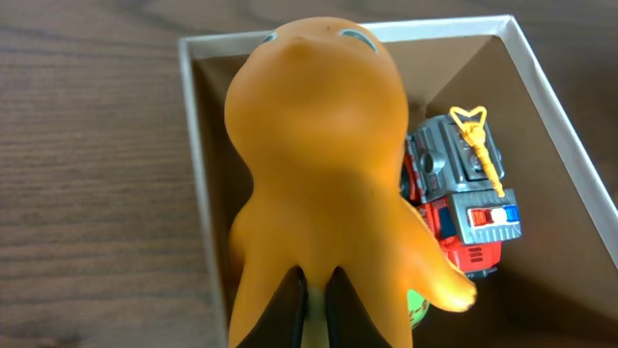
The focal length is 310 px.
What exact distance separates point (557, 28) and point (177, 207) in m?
0.417

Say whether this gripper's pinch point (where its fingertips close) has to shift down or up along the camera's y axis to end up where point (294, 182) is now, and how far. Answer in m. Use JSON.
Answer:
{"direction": "up", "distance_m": 0.031}

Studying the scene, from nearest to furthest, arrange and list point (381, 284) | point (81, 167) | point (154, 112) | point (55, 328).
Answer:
1. point (381, 284)
2. point (55, 328)
3. point (81, 167)
4. point (154, 112)

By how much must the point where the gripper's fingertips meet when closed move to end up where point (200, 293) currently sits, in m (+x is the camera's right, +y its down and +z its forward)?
(-0.071, 0.043, 0.105)

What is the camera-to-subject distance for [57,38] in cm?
23.9

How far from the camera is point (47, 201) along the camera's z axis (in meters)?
0.203

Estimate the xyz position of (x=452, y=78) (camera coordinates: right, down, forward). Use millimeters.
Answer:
(99, -67, 220)

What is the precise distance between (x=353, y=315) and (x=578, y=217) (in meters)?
0.147

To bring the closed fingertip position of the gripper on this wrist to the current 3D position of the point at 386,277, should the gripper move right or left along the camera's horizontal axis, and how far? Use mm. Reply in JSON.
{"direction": "right", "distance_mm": 20}

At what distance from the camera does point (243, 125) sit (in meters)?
0.096

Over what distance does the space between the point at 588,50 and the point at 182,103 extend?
0.412 m

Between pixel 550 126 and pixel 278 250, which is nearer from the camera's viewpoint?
pixel 278 250

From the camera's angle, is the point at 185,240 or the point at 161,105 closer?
the point at 185,240

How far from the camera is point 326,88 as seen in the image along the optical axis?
0.091 metres

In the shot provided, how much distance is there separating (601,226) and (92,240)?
0.281 meters

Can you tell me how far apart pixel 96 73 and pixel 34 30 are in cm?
6.0

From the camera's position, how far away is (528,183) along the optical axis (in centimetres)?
17.4

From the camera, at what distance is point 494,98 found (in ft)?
0.614

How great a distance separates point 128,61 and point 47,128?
7.4 cm

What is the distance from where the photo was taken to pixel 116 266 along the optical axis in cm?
19.7

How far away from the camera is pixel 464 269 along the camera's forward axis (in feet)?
0.576

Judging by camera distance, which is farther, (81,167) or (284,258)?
(81,167)

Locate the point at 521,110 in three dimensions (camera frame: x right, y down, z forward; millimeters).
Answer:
(115, -35, 171)

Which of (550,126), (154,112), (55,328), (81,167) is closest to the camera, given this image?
(550,126)

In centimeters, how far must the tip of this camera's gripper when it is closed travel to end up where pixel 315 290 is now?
1.4

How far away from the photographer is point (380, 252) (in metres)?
0.084

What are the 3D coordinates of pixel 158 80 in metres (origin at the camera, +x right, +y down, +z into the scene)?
(-0.119, -0.072, 0.241)
